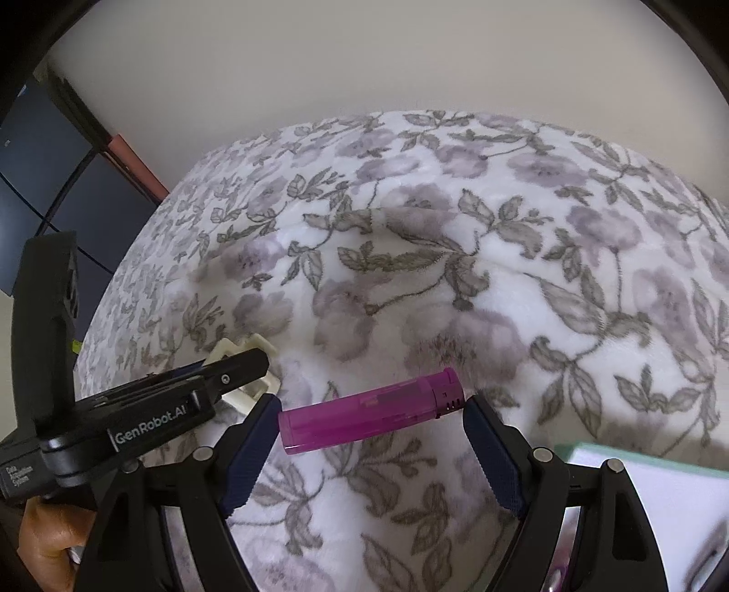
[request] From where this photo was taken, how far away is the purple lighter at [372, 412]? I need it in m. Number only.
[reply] 0.110
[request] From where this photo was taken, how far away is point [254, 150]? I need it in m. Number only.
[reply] 0.423
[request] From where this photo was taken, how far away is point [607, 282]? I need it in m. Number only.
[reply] 0.136
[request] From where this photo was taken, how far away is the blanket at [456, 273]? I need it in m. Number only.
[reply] 0.175
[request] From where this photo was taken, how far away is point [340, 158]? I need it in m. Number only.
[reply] 0.292
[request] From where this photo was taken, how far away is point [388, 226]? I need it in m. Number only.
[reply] 0.208
